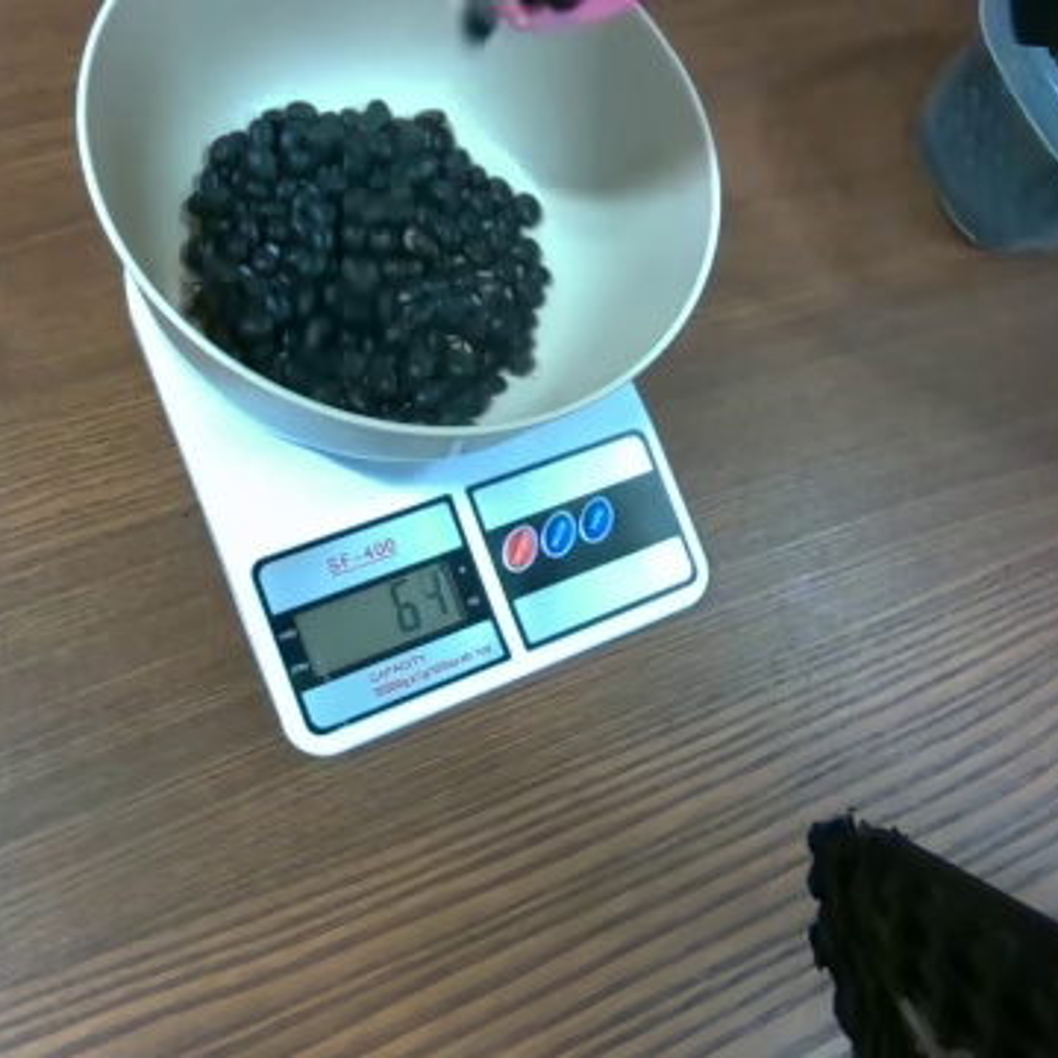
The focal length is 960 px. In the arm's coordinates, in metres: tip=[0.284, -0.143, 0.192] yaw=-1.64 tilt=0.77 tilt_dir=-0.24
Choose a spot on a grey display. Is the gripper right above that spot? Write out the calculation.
Grey display: at (392, 606)
Where the gripper would land: (274, 839)
Offset right in the image: about 0.031 m
Offset up in the image: about 0.069 m
Image right, in the arm's axes = (cos(yaw), sin(yaw)) = (cos(-1.64), sin(-1.64)) = (-0.069, -0.998)
Image up, in the arm's axes = (-sin(yaw), cos(yaw)) = (0.998, -0.069)
Move = offset right * image right + offset up * image up = 0.031 * (-0.069, -0.998) + 0.069 * (0.998, -0.069) = (0.067, -0.036) m
Goal = tip + move = (0.284, -0.143) + (0.067, -0.036) = (0.351, -0.179) m
Length of the move = sqrt(0.067^2 + (-0.036)^2) = 0.076 m
Lined up (within 0.02 m)? 0.076 >= 0.02, so no
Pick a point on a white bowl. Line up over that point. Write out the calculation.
White bowl: at (642, 177)
Where the gripper would land: (274, 839)
Offset right in the image: about 0.095 m
Offset up in the image: about 0.189 m
Image right, in the arm's axes = (cos(yaw), sin(yaw)) = (cos(-1.64), sin(-1.64)) = (-0.069, -0.998)
Image up, in the arm's axes = (-sin(yaw), cos(yaw)) = (0.998, -0.069)
Move = offset right * image right + offset up * image up = 0.095 * (-0.069, -0.998) + 0.189 * (0.998, -0.069) = (0.182, -0.108) m
Goal = tip + move = (0.284, -0.143) + (0.182, -0.108) = (0.466, -0.251) m
Length of the move = sqrt(0.182^2 + (-0.108)^2) = 0.212 m
Lined up before the move (within 0.02 m)? 0.212 >= 0.02, so no
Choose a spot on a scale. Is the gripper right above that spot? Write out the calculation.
Scale: at (465, 598)
Where the gripper would land: (274, 839)
Offset right in the image: about 0.055 m
Offset up in the image: about 0.073 m
Image right, in the arm's axes = (cos(yaw), sin(yaw)) = (cos(-1.64), sin(-1.64)) = (-0.069, -0.998)
Image up, in the arm's axes = (-sin(yaw), cos(yaw)) = (0.998, -0.069)
Move = offset right * image right + offset up * image up = 0.055 * (-0.069, -0.998) + 0.073 * (0.998, -0.069) = (0.069, -0.060) m
Goal = tip + move = (0.284, -0.143) + (0.069, -0.060) = (0.353, -0.203) m
Length of the move = sqrt(0.069^2 + (-0.060)^2) = 0.091 m
Lined up (within 0.02 m)? 0.091 >= 0.02, so no
